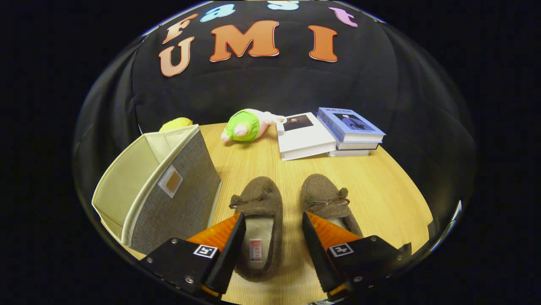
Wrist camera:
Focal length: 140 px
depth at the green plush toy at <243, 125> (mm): 390
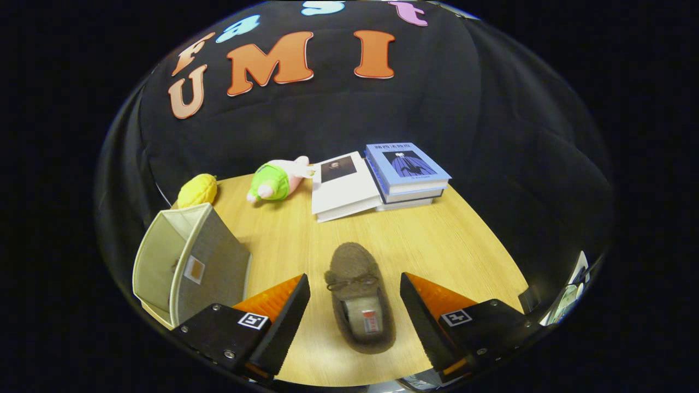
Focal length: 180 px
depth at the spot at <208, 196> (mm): 448
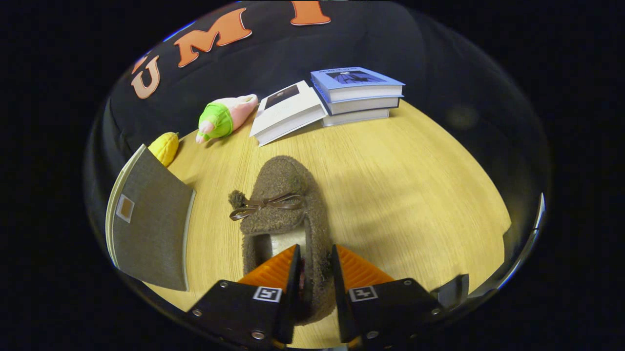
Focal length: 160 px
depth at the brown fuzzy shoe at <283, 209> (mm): 141
